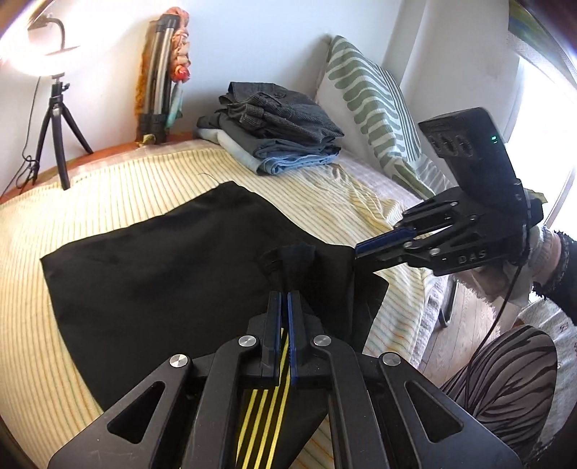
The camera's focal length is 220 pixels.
Input: What depth would a depth sensor at the camera report for the spot at (397, 307)? Give it in cm.
Output: 21 cm
Input: Check the photo: how much farther is the striped pillow seen at (371, 108) than the spot at (271, 137)? Give it in cm.
Output: 21 cm
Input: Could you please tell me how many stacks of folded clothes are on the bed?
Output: There is one stack of folded clothes on the bed.
Input: Which of the spot at (458, 320) or the spot at (419, 142) is the shorter distance from the camera?
Output: The spot at (458, 320)
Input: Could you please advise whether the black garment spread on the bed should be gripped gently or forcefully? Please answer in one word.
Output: Gently
Input: The spot at (382, 333) or the spot at (368, 183): which one is nearer the camera?
Output: The spot at (382, 333)
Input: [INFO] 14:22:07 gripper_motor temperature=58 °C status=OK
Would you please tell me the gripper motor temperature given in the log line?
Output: 58 °C
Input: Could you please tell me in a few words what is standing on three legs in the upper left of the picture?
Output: A small black tripod
